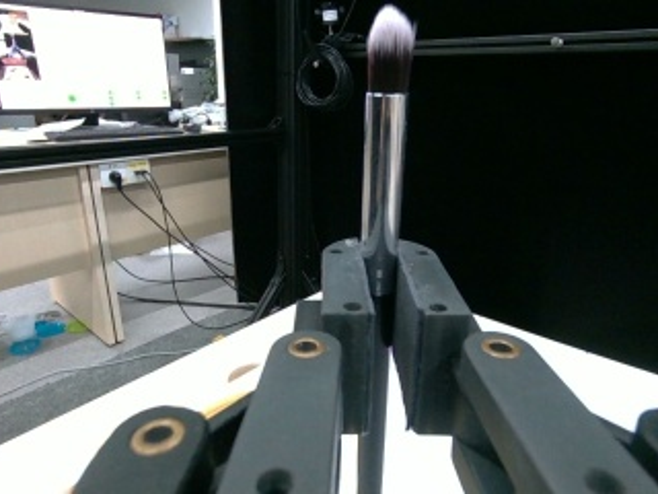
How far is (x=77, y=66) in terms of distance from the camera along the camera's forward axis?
150.5 centimetres

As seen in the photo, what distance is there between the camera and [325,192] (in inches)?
55.09

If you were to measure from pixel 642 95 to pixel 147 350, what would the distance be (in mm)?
1593

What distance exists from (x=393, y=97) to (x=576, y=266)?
3.634 feet

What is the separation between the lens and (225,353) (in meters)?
0.512

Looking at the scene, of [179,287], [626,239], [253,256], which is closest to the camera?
[626,239]

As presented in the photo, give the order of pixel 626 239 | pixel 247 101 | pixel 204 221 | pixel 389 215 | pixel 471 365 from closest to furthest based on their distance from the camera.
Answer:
pixel 471 365 < pixel 389 215 < pixel 626 239 < pixel 247 101 < pixel 204 221

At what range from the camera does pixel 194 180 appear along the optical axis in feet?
5.483

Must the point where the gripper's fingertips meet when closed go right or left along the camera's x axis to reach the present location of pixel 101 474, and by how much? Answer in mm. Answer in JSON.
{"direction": "left", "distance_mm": 36}

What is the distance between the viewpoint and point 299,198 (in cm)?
140.5

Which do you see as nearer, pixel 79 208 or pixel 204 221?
pixel 79 208

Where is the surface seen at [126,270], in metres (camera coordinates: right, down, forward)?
(-0.971, 0.113, 2.163)

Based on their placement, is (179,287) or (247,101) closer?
(247,101)

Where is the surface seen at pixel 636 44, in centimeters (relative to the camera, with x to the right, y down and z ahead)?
(59.6, -39.3, 84.5)

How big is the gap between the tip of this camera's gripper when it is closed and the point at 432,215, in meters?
1.149

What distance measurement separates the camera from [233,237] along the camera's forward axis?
145.4 centimetres

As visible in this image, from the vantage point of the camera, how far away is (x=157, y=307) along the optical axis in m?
1.852

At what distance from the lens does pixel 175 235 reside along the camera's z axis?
1.665 m

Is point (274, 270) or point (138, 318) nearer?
point (274, 270)

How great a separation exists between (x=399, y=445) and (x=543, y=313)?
89.0cm

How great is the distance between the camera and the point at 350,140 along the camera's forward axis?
1.292 metres

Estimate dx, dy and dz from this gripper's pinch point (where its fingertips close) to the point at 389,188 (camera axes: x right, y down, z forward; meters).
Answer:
(0.000, -0.020, -0.021)

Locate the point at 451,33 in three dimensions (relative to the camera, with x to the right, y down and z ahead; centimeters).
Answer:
(29.8, -51.8, 107.5)

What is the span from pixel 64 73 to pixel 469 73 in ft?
4.258

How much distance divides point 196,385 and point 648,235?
96.0 centimetres

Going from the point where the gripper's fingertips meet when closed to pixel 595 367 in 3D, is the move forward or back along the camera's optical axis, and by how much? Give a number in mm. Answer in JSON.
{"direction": "forward", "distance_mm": 355}

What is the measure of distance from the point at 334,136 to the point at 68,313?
128.6 cm
